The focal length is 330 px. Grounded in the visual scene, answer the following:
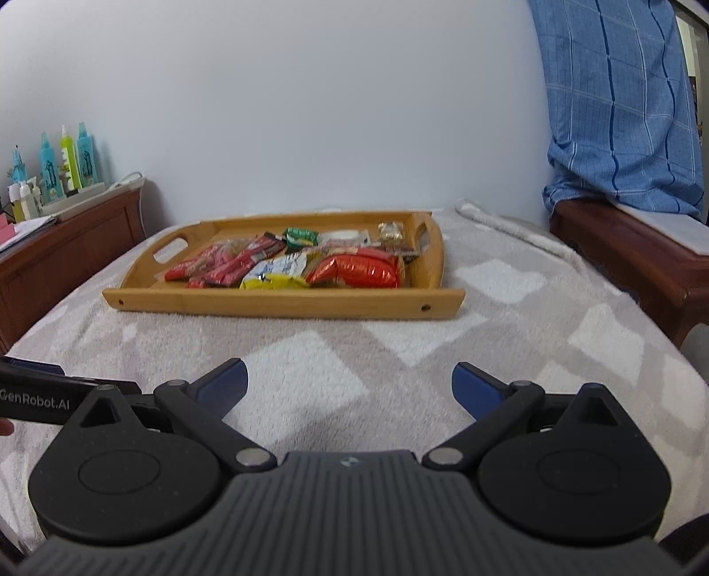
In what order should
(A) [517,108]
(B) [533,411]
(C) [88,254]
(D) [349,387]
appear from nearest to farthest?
(B) [533,411], (D) [349,387], (C) [88,254], (A) [517,108]

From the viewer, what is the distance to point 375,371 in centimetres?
22.6

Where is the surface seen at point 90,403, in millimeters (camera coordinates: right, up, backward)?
(-69, -32, -64)

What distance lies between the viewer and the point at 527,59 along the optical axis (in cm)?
49.8

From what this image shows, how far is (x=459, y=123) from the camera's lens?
1.946 ft

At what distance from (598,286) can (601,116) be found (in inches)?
16.62

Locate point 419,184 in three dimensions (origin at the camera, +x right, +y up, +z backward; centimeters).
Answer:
(14.4, 20.6, -66.5)

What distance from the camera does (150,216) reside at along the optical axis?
2.486 ft

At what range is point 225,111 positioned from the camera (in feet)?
2.053

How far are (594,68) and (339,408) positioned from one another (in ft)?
2.400

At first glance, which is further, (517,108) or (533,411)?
(517,108)

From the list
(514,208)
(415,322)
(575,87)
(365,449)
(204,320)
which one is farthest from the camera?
(514,208)

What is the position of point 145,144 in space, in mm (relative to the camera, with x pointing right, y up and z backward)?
(-519, 350, -667)

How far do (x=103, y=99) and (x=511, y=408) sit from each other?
103.4 cm

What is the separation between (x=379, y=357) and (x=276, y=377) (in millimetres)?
76

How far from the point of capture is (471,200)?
0.654 meters

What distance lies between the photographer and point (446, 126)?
60.0 cm

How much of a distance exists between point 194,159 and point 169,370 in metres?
0.616

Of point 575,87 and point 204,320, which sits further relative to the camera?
point 575,87

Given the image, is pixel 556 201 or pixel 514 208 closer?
pixel 556 201

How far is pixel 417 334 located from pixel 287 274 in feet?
0.440

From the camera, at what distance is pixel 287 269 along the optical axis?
317 mm

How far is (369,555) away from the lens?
0.112 ft
